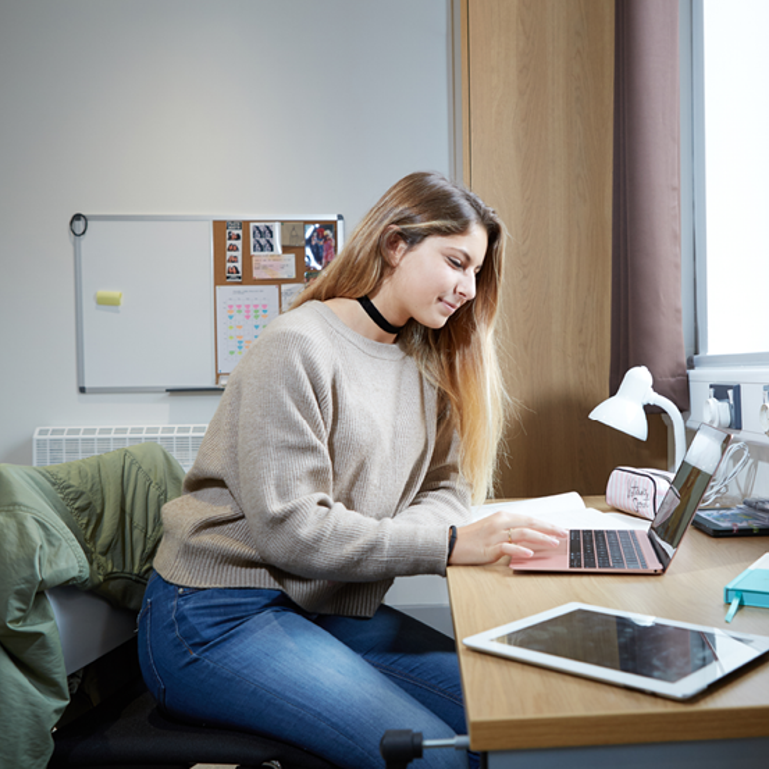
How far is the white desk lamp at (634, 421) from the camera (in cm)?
156.2
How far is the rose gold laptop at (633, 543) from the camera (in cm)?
112.8
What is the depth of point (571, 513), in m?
1.468
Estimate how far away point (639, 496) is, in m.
1.464
